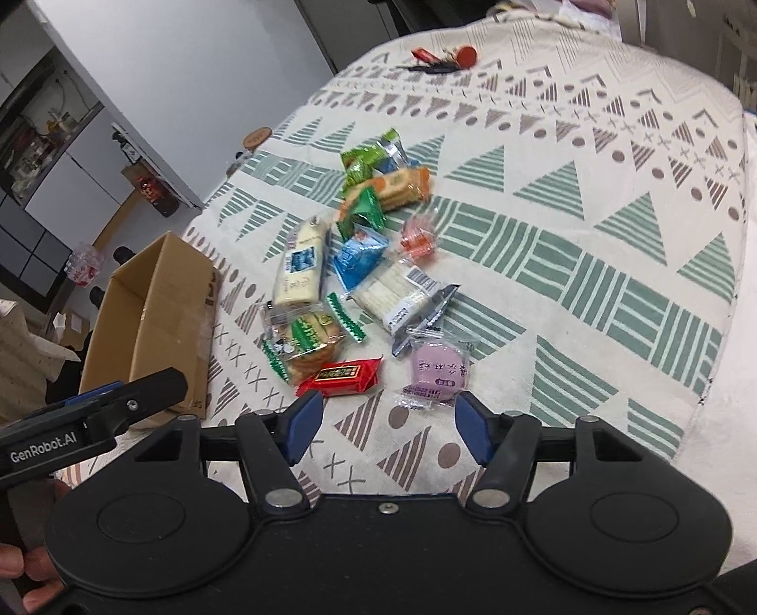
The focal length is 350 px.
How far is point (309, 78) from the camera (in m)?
1.44
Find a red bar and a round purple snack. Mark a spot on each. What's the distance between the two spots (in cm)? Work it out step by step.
Red bar: pixel (343, 377), depth ≈ 25.5 cm
Round purple snack: pixel (438, 372), depth ≈ 22.4 cm
Offset in the image plane ≈ 6.6 cm
Depth offset = 25.5 − 22.4 = 3.1 cm
Total distance = √(offset in the image plane² + depth offset²) = √(6.6² + 3.1²) = 7.3 cm
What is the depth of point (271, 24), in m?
1.13
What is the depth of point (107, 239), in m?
1.91
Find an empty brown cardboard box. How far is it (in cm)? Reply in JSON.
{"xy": [152, 322], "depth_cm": 29.0}
